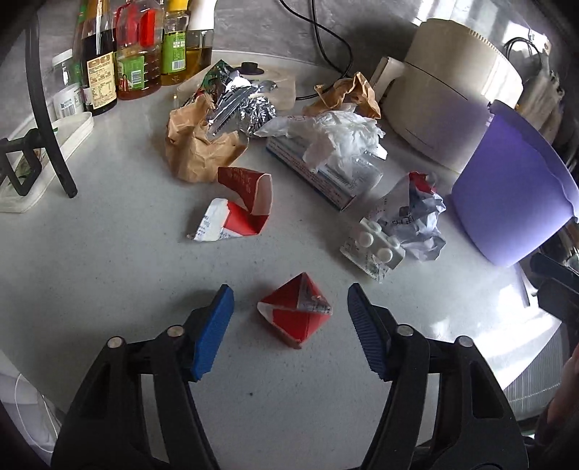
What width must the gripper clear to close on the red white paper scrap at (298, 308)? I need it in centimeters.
approx. 3.3 cm

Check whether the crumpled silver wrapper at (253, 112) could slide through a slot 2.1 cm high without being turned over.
no

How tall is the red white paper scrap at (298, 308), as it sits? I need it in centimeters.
approx. 1.5 cm

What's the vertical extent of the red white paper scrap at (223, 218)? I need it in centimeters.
approx. 3.5 cm

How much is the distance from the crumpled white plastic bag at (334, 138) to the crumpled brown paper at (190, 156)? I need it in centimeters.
approx. 11.7 cm

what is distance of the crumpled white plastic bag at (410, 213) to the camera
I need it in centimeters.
approx. 14.4 cm

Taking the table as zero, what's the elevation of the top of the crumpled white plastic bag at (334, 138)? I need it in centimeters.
approx. 5.9 cm

